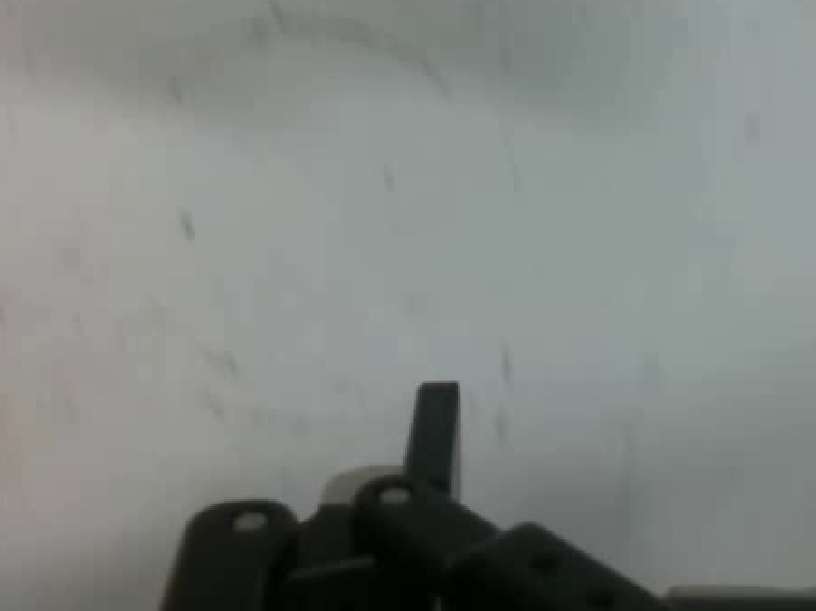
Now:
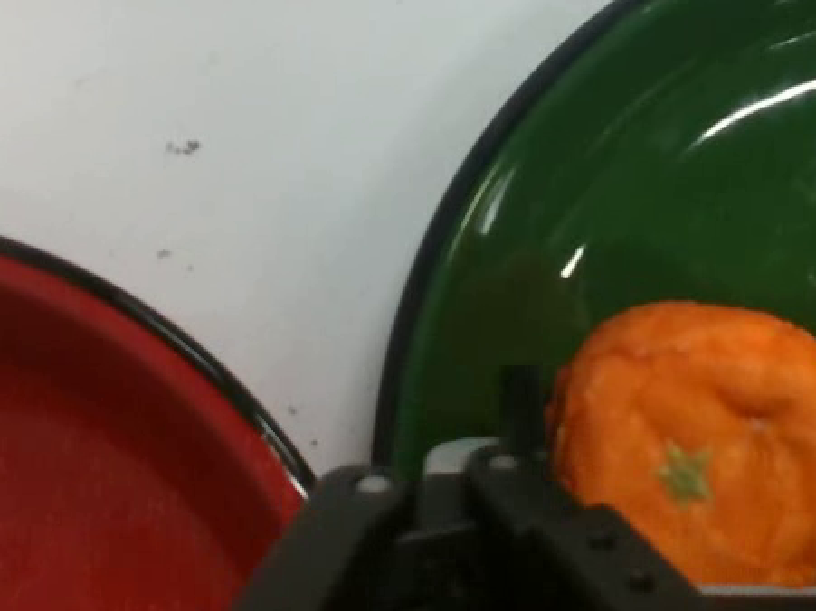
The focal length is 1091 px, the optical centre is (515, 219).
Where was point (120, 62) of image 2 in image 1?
out of view
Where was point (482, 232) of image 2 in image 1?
out of view
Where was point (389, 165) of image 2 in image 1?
out of view
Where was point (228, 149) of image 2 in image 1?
out of view
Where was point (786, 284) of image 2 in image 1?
out of view
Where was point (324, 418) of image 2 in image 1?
out of view
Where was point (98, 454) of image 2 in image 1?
out of view
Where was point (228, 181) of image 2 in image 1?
out of view
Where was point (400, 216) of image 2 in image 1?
out of view
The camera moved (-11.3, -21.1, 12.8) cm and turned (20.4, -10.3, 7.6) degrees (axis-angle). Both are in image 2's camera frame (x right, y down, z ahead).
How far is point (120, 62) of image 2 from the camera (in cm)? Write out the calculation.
Same point in image 1: out of view, so can't triangulate
Depth: about 25.6 cm
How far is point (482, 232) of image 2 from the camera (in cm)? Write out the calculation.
Same point in image 1: out of view, so can't triangulate
Depth: about 21.5 cm
